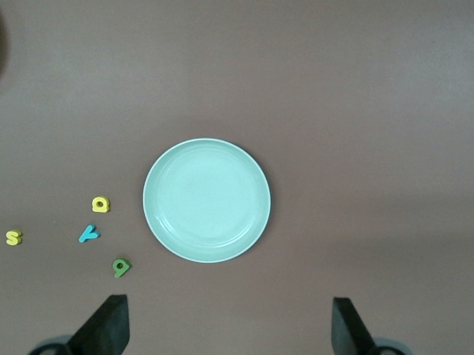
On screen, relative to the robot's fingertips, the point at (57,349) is lower.
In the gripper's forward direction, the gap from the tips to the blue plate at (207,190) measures 39.3cm.
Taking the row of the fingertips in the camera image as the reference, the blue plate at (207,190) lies above it.
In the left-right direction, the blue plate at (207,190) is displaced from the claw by 6.4cm to the left.
